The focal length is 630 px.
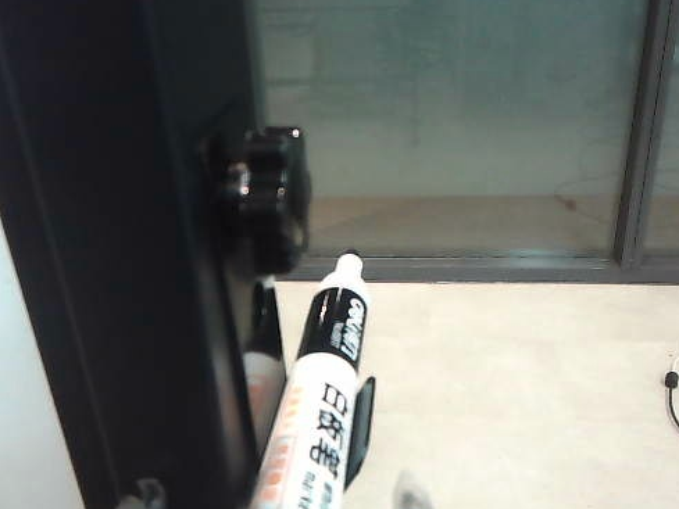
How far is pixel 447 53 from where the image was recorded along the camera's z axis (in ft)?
4.815

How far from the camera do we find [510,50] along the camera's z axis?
4.838 feet

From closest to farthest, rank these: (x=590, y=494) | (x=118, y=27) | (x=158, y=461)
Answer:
(x=118, y=27) < (x=158, y=461) < (x=590, y=494)

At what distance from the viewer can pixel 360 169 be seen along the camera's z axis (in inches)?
62.43

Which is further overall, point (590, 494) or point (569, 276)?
point (569, 276)

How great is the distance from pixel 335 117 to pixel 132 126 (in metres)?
1.490

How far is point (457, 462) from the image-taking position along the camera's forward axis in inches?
49.12

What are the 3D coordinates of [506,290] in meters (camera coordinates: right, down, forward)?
(0.486, 0.105, 1.840)

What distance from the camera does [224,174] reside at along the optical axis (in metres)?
0.082

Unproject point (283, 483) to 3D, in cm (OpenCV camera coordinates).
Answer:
(-0.8, 3.4, 9.4)

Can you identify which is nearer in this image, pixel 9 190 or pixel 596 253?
pixel 9 190

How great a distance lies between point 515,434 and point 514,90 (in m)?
0.797

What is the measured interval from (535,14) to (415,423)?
0.955 m

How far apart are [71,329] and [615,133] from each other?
170.0cm

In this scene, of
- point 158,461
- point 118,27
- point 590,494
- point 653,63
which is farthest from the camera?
point 653,63

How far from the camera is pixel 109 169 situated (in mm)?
76

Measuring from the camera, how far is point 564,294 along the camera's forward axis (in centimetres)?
182.4

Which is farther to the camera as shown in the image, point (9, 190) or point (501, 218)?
point (501, 218)

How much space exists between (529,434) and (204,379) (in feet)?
4.437

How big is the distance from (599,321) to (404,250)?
56.0 cm

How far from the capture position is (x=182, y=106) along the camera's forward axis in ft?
0.242

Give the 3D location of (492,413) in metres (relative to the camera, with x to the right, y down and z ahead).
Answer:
(0.333, 0.348, 1.378)

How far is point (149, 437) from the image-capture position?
0.093 meters
